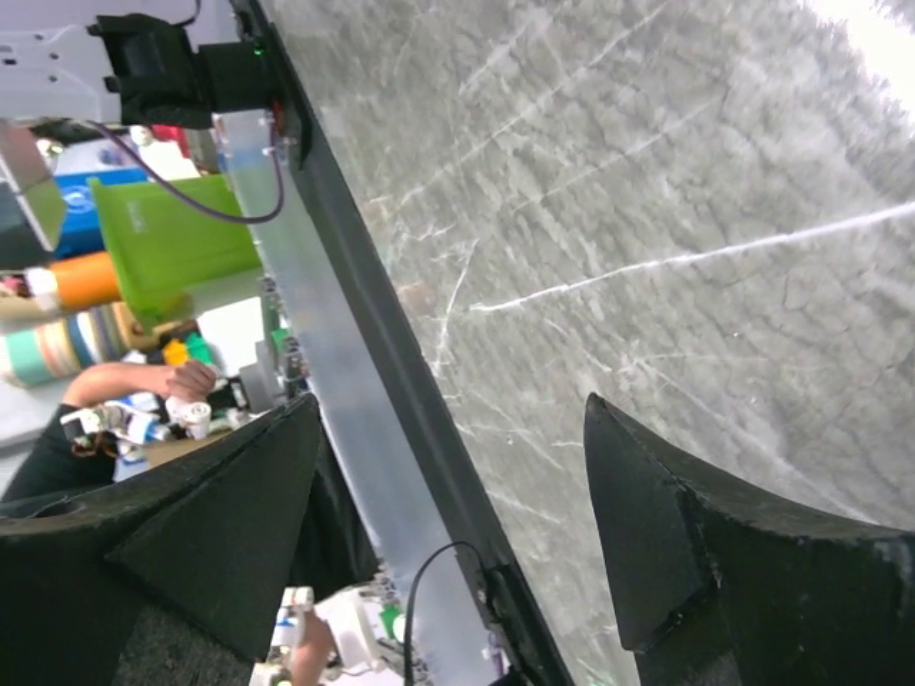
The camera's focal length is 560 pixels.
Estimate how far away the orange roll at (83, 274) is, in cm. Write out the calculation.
Physical size ≈ 21.3 cm
Opposite edges: (79, 257), (92, 306)
Size in the image = sqrt((92 - 79)^2 + (306 - 257)^2) = 51 px
Distance from the camera = focal length * physical size / size in the image = 560 * 21.3 / 51 = 233.9 cm
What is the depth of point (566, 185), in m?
0.227
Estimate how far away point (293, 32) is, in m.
0.485
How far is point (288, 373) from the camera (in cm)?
98.3
